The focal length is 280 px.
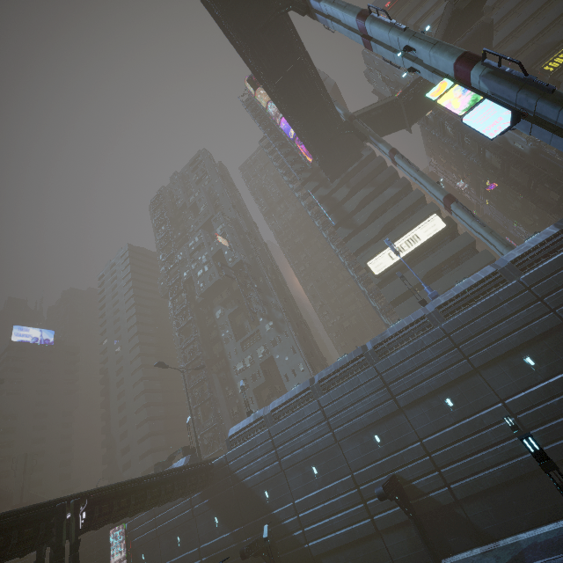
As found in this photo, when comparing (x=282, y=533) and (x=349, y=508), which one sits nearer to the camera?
(x=349, y=508)

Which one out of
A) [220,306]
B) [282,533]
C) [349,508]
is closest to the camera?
[349,508]

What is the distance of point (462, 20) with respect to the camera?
30094 millimetres

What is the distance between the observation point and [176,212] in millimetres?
76938

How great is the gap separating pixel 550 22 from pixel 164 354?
88.4 metres

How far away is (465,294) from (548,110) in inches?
544

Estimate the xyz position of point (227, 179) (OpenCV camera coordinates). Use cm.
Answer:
(-1511, -2838, 7862)

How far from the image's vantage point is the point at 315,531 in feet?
72.4

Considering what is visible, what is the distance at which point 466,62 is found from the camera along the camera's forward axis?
12945 millimetres

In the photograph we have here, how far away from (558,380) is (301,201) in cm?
4507

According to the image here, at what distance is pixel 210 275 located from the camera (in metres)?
56.3

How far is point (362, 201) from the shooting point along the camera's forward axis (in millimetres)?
43000

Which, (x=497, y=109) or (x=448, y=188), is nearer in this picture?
(x=497, y=109)

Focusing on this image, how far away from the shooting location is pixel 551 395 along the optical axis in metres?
17.2

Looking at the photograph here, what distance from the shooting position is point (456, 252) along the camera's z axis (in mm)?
33312

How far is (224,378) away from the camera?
50281 mm

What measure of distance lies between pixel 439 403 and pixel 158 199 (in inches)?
3226

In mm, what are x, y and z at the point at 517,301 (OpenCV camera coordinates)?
(16335, 1369, 19469)

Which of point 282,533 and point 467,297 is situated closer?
point 467,297

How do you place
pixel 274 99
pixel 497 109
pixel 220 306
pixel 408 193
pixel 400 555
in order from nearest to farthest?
pixel 497 109, pixel 400 555, pixel 274 99, pixel 408 193, pixel 220 306

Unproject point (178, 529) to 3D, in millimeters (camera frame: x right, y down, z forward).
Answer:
(-10786, 25841, 29375)

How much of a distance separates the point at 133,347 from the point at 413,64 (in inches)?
2923

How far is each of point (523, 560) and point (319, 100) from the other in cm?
4239
